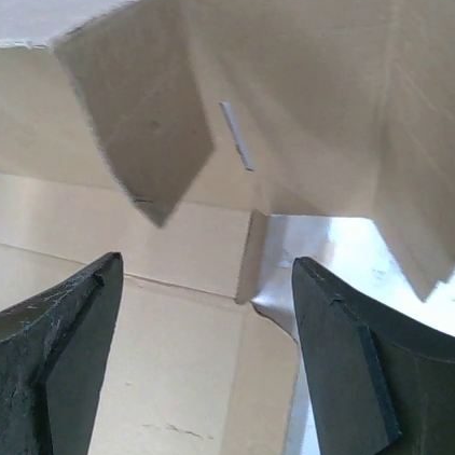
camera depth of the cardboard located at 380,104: 16 cm
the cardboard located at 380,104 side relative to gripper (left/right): right
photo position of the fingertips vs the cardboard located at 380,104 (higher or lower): lower
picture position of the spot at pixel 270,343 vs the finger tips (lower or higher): lower
